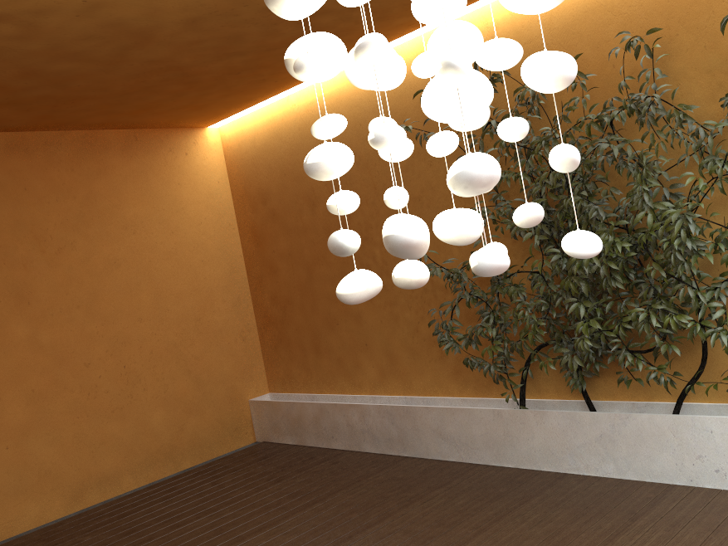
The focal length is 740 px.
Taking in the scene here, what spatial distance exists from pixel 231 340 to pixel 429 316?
2.22 meters

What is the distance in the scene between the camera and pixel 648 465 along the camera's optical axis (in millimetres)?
4192

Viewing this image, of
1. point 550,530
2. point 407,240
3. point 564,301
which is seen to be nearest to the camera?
point 407,240

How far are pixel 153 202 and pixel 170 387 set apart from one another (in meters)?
1.63

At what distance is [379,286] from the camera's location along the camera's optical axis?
1.82 m

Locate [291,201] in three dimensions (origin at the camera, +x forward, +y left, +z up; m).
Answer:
(6.41, 0.63, 0.63)

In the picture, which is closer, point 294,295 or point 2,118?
point 2,118

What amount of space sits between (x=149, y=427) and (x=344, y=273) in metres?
2.11

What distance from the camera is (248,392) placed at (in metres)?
6.93

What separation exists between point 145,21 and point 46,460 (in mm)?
3502

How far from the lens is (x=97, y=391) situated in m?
5.92

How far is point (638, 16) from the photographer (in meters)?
4.08

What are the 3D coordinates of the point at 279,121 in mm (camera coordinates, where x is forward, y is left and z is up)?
(6363, 736, 1315)

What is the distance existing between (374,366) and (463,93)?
4.59m

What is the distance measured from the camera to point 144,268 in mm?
6315

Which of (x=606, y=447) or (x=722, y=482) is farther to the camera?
(x=606, y=447)

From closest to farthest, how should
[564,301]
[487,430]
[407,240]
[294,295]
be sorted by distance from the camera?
1. [407,240]
2. [564,301]
3. [487,430]
4. [294,295]

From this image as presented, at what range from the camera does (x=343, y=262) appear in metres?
6.07

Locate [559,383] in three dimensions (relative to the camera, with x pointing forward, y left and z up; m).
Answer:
(4.81, -1.26, -0.72)

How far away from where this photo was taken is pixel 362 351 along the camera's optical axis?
6075mm

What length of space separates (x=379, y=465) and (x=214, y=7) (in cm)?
336

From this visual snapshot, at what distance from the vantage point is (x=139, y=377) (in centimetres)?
618

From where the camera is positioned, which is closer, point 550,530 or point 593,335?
point 550,530
